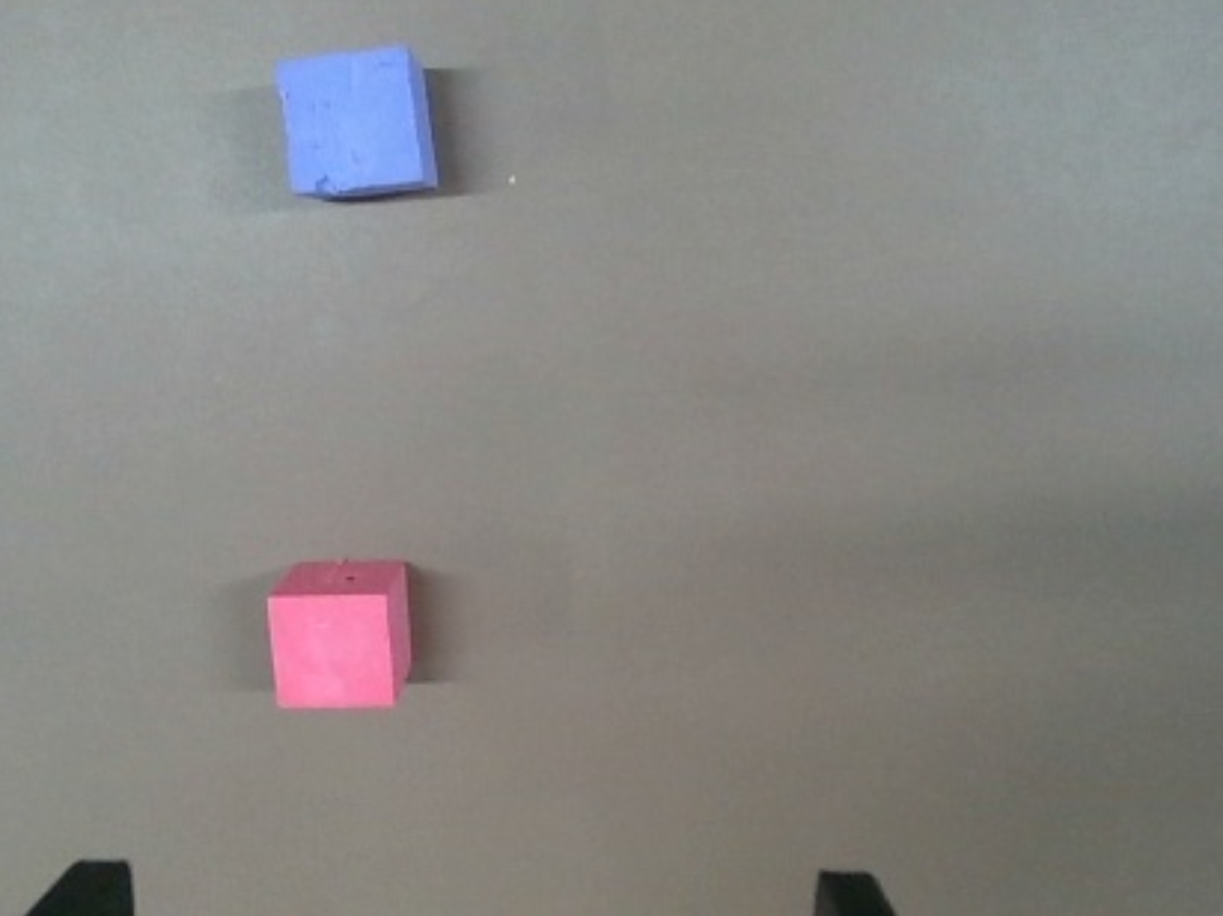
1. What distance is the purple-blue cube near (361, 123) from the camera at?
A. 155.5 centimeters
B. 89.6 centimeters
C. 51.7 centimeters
C. 51.7 centimeters
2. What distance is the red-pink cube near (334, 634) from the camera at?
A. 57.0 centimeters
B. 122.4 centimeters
A. 57.0 centimeters
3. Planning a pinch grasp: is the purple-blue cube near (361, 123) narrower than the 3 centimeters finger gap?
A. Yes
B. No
B. No
